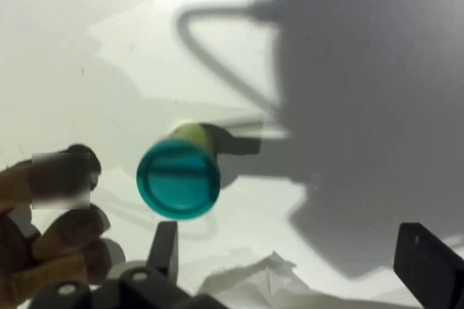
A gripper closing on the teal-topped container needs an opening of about 4.9 centimeters.
